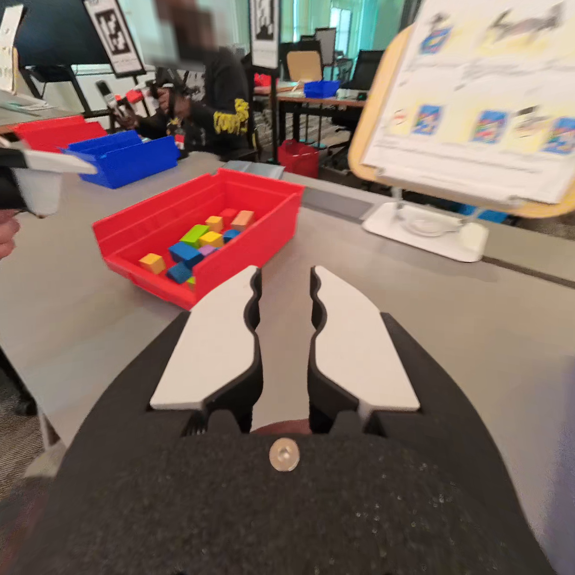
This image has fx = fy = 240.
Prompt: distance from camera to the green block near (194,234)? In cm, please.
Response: About 46.6 cm

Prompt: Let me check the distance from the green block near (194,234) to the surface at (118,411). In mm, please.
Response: About 448 mm

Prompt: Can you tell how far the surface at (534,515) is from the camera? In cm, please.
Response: About 20.3 cm

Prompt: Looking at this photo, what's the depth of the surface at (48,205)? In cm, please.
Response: About 24.5 cm

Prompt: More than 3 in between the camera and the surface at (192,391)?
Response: No

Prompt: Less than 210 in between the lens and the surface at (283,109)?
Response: Yes

